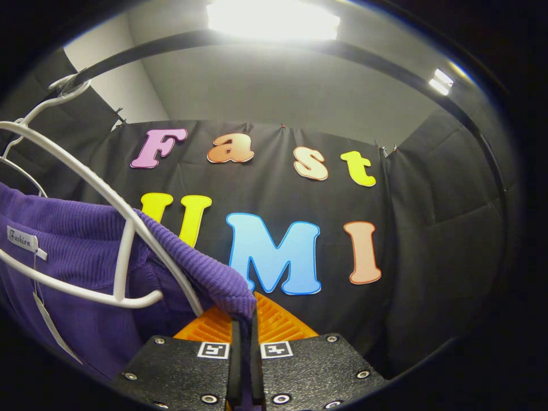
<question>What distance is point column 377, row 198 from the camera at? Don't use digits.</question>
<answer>Thirty-one inches.</answer>
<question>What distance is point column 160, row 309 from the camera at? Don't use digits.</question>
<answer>Four inches.</answer>
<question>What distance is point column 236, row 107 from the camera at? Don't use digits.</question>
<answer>Seventy-eight inches.</answer>
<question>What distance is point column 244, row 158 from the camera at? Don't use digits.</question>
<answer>Thirty-one inches.</answer>
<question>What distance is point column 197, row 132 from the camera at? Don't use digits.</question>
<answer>Thirty-four inches.</answer>
